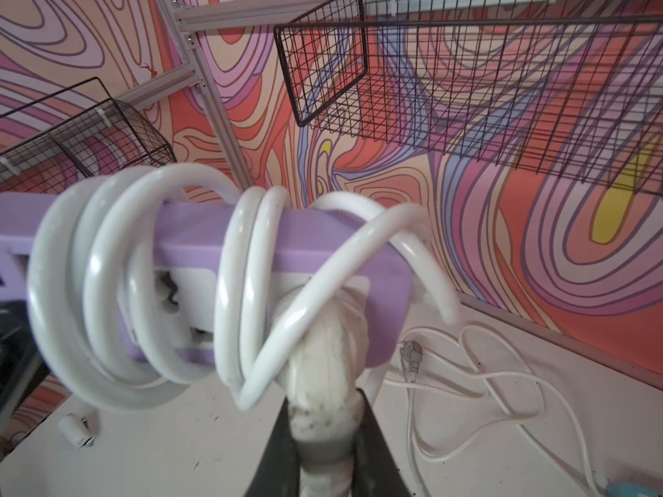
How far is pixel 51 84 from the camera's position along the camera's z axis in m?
0.435

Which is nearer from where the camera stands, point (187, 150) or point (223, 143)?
point (187, 150)

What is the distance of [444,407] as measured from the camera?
44.2cm

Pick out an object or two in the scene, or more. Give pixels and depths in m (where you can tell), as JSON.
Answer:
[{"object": "strip", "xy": [197, 232], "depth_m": 0.085}, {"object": "coils", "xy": [119, 280], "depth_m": 0.077}, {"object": "thinner white cable", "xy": [498, 378]}]

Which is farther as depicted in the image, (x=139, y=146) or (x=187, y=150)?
(x=187, y=150)

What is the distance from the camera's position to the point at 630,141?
313 millimetres

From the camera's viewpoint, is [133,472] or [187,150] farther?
[187,150]

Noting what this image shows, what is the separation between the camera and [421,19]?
339mm

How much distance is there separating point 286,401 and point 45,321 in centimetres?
6.5

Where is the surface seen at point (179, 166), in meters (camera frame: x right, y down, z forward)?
(-0.047, -0.024, 0.085)

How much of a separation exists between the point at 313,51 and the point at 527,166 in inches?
14.39

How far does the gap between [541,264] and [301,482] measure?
523mm

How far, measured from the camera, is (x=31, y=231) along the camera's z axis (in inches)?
3.29

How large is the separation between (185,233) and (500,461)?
498 millimetres

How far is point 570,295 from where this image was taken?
460 mm

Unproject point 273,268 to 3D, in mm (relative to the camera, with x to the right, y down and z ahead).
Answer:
(-17, 5, 81)

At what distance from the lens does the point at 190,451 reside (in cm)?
44.8

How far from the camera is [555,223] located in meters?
0.408
